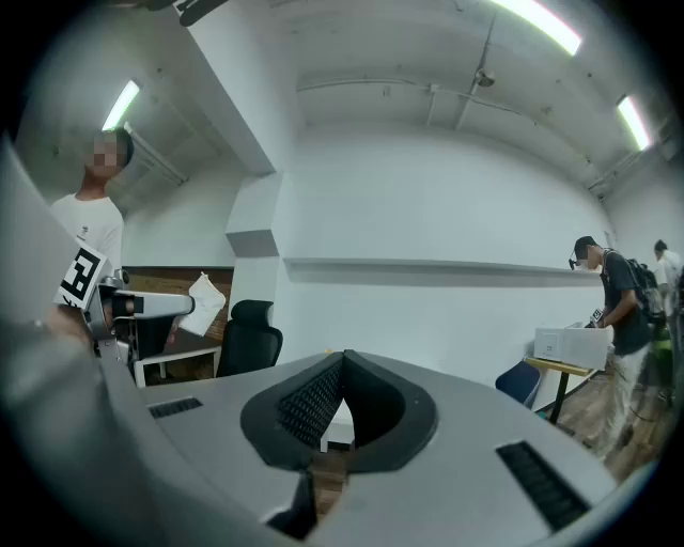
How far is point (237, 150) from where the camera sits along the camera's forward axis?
82.9cm

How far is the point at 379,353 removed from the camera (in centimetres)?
101.9

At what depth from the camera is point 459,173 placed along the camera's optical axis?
3.492ft

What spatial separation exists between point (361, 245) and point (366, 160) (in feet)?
2.570

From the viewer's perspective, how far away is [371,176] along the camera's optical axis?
3.750 feet

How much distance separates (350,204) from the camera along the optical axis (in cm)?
110.7

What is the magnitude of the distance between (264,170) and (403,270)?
1290mm

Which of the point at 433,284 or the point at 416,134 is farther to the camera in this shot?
the point at 416,134

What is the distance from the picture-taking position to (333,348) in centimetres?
106.3

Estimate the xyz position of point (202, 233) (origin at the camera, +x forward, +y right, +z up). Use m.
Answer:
(1.303, -1.421, 0.399)

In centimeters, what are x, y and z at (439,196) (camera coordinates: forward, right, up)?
(103.8, 72.2, 57.7)

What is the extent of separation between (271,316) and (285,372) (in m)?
1.005

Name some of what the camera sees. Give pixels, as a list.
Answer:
- packet [205, 302]

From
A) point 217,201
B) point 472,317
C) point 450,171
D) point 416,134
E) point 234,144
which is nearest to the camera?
point 234,144

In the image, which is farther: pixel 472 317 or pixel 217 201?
pixel 217 201

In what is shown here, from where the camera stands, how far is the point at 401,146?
3.908ft

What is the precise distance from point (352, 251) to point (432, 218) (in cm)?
61.1

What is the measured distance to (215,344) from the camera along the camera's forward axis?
1.104 m
